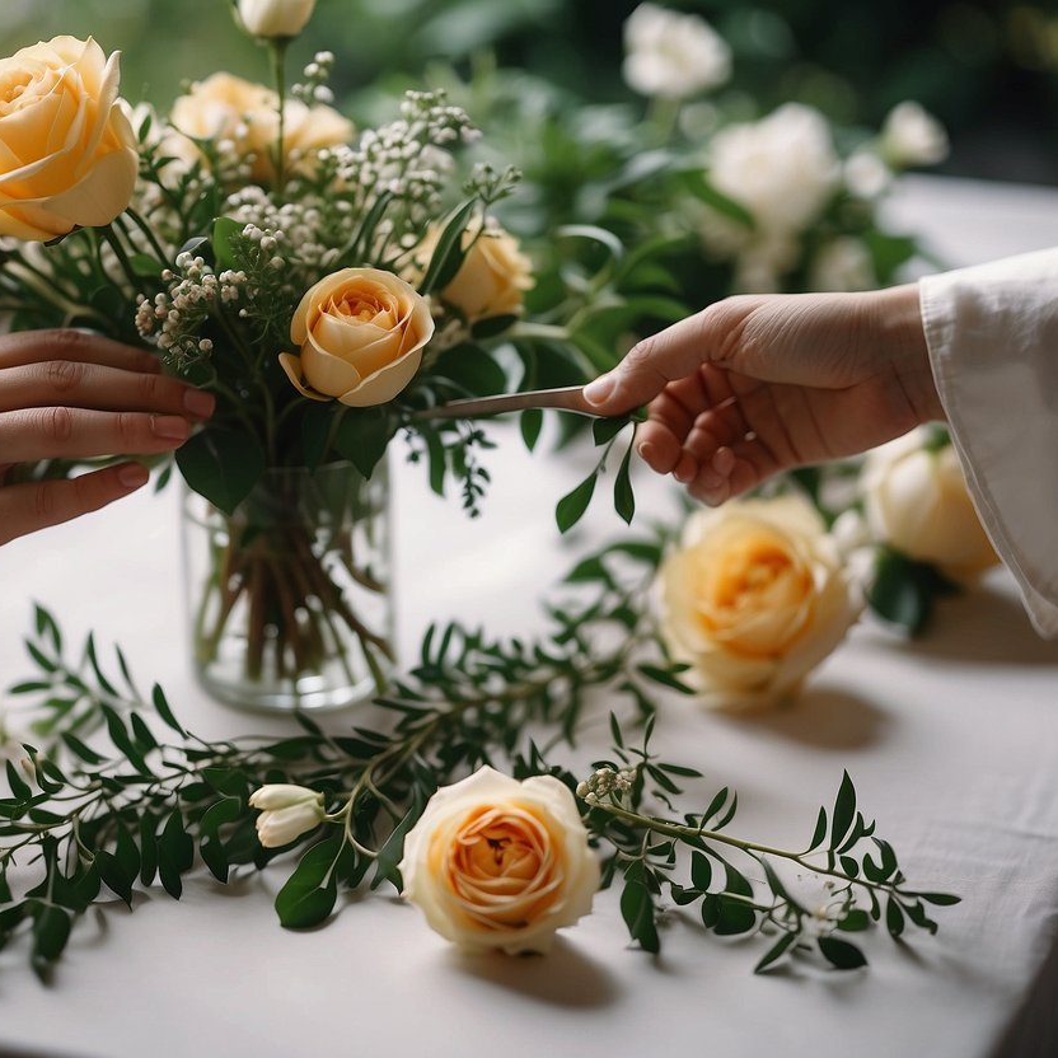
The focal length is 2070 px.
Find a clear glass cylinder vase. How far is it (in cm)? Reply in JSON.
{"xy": [294, 589], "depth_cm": 84.2}
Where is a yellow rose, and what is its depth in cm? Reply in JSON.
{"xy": [753, 600], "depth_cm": 85.2}
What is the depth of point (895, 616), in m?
0.92
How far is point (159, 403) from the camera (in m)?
0.76
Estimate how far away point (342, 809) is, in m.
0.76
